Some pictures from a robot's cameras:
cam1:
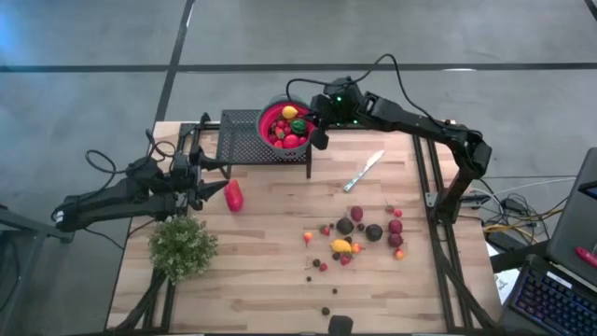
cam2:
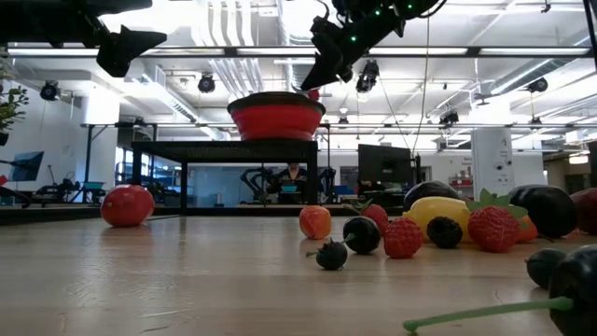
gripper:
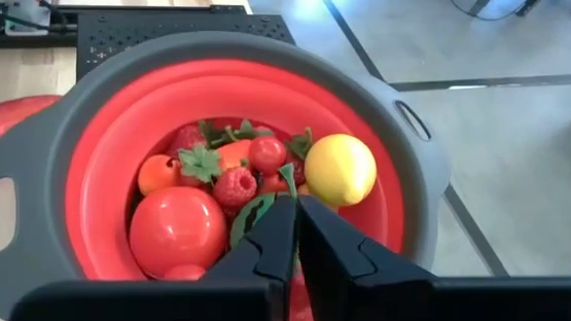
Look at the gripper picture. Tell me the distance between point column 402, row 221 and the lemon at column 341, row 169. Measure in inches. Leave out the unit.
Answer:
1.7
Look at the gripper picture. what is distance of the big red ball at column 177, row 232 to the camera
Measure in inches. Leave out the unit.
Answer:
6.8
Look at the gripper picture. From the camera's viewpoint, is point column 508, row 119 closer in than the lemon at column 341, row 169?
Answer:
no
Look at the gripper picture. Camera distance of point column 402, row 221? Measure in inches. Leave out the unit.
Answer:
7.4
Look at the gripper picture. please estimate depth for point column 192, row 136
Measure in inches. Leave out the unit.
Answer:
8.7
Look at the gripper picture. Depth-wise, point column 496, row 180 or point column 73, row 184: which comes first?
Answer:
point column 73, row 184
